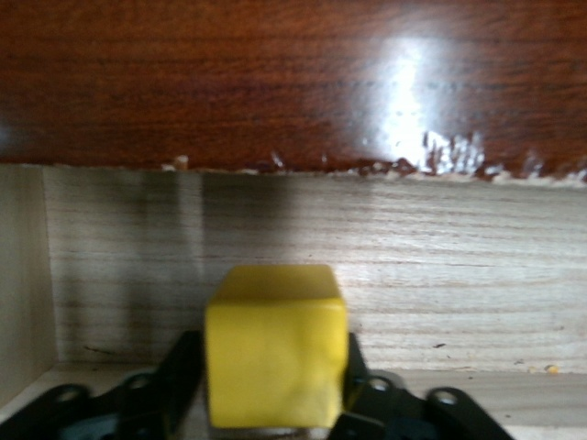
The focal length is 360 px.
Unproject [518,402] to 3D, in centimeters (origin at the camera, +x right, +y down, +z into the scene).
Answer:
(9.9, 8.1, 15.6)

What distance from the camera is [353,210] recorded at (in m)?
0.169

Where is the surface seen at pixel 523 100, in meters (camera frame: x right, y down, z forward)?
(0.051, -0.027, 0.078)

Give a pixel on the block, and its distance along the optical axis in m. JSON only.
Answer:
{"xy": [275, 353], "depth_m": 0.125}

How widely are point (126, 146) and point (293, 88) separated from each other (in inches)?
1.55

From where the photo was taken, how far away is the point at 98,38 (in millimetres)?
77

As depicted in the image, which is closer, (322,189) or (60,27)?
(60,27)

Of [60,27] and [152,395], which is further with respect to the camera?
[152,395]

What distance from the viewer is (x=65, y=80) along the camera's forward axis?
78 mm

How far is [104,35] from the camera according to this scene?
76 mm

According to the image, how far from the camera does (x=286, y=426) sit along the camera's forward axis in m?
0.127

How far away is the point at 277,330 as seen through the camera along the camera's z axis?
0.407 ft

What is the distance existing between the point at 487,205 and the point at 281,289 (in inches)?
4.24

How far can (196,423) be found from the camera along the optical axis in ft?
0.473

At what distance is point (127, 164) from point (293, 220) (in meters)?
0.098

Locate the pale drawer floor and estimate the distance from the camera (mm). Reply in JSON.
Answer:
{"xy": [439, 285], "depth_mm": 173}

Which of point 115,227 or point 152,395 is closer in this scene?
point 152,395

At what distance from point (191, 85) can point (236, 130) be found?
0.045 ft

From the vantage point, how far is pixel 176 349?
0.449 feet
